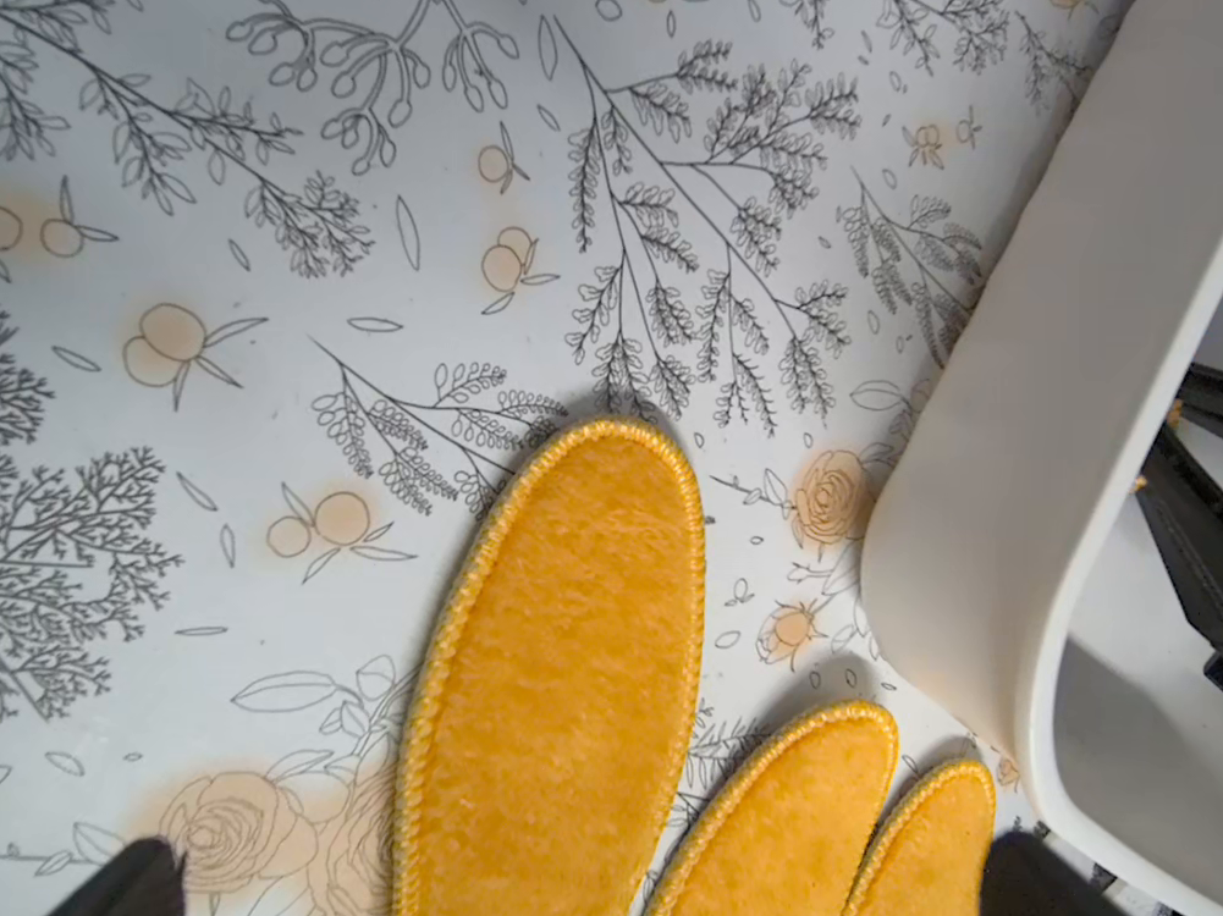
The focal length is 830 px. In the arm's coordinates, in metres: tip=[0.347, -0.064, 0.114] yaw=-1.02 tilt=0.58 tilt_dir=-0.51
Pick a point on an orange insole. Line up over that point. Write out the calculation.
Orange insole: at (554, 707)
Going straight down, the gripper lands at: (347, 578)
Error right in the picture ~ 0.046 m
Error up in the picture ~ -0.039 m
Picture right, in the arm's axes = (cos(yaw), sin(yaw)) = (cos(-1.02), sin(-1.02)) = (0.523, -0.852)
Picture up, in the arm's axes = (-sin(yaw), cos(yaw)) = (0.852, 0.523)
Move = error right * picture right + error up * picture up = 0.046 * (0.523, -0.852) + (-0.039) * (0.852, 0.523) = (-0.009, -0.060) m
New position = tip + move = (0.347, -0.064) + (-0.009, -0.060) = (0.338, -0.124) m
Length of the move = sqrt((-0.009)**2 + (-0.060)**2) = 0.061 m
Lined up to begin with (within 0.02 m)? 0.061 >= 0.02, so no
